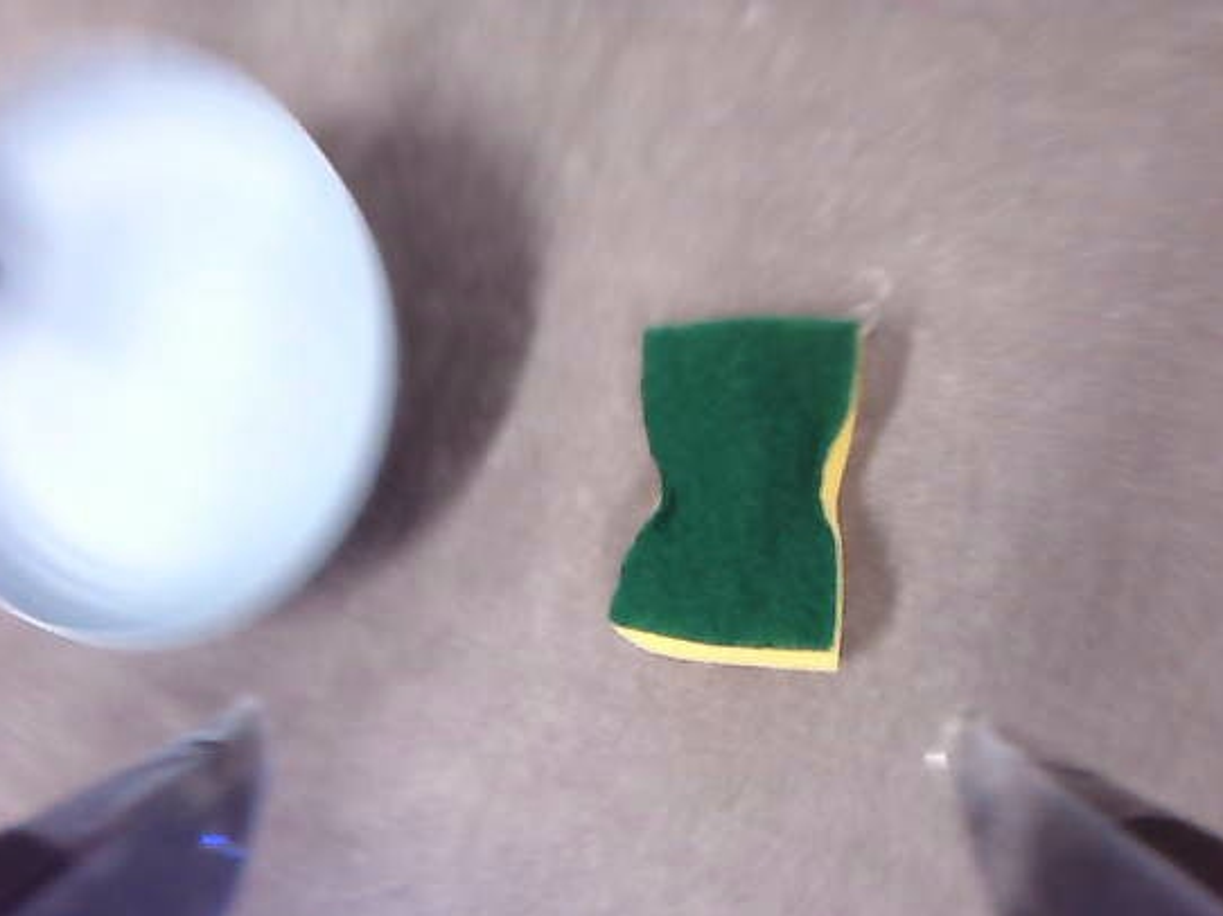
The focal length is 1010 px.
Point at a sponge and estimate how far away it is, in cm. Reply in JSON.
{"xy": [743, 490], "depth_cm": 29.8}
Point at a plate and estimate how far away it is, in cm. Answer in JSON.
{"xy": [122, 339], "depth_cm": 42.6}
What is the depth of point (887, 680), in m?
0.301
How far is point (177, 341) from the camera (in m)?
0.419
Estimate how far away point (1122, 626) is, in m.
0.282
